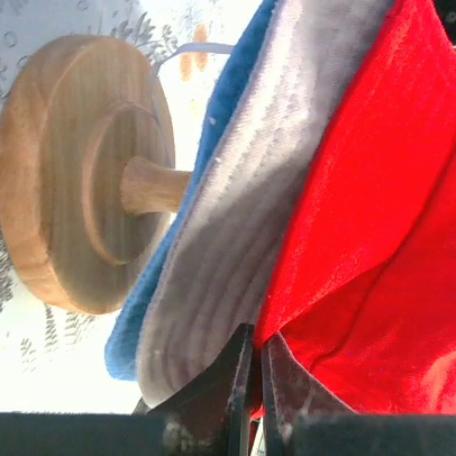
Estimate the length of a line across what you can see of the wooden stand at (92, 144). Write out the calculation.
Physical size ~ 13.9 cm
Opposite edges: (92, 37), (92, 312)
Size in the image = 312 - 37 = 275 px
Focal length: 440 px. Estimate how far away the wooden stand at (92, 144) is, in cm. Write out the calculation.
Depth = focal length * physical size / size in the image = 440 * 13.9 / 275 = 22.2 cm
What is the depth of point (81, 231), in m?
0.21
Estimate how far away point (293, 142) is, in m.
0.13
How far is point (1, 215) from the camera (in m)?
0.19
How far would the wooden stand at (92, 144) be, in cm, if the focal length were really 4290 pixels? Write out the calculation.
Depth = focal length * physical size / size in the image = 4290 * 13.9 / 275 = 216.8 cm
